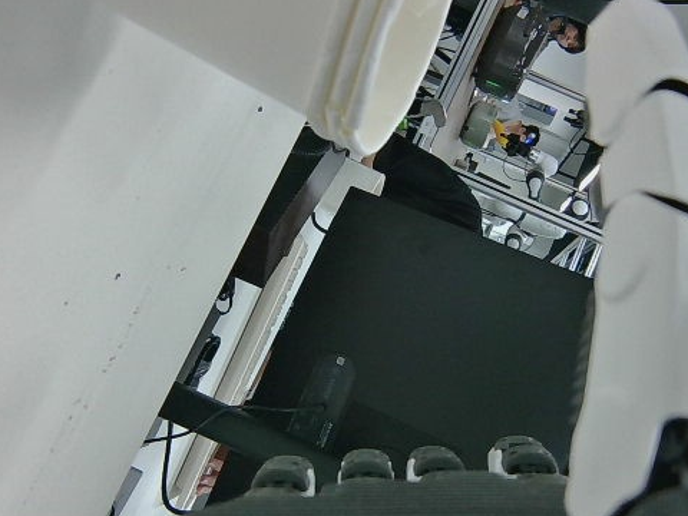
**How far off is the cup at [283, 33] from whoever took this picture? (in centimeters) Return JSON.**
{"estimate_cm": 17.3}

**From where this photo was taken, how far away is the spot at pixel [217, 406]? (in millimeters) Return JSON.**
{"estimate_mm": 579}

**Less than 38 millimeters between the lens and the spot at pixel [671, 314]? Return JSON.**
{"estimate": false}

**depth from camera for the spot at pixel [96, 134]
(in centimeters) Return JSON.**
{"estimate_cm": 27.9}

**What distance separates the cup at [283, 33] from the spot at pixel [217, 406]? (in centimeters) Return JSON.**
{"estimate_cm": 45.6}

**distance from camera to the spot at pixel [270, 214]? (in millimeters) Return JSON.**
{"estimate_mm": 598}

